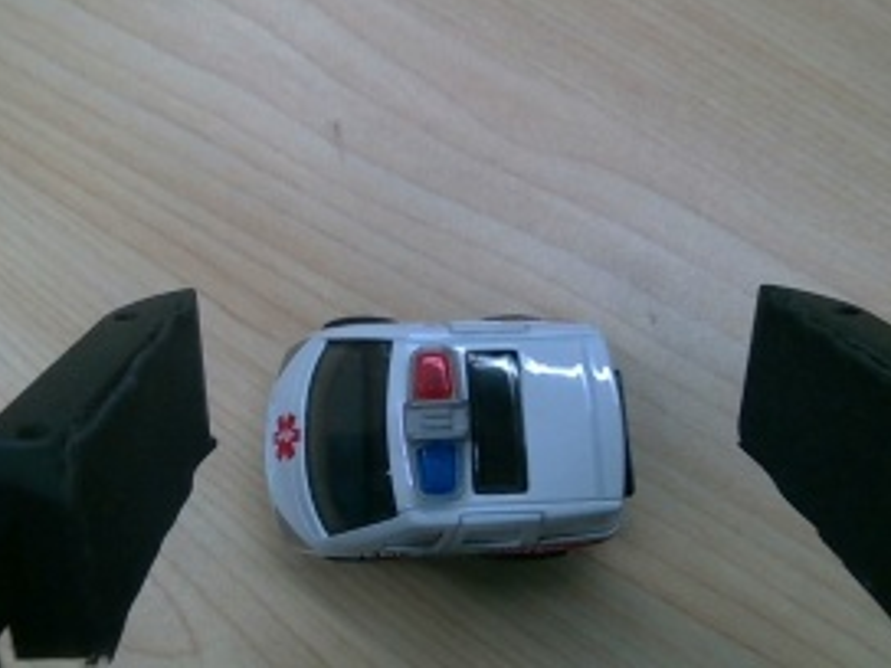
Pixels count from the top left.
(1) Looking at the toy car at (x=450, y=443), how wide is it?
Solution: about 3.6 cm
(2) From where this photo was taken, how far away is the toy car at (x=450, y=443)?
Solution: about 10.8 cm
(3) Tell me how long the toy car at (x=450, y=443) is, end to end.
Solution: about 5.9 cm
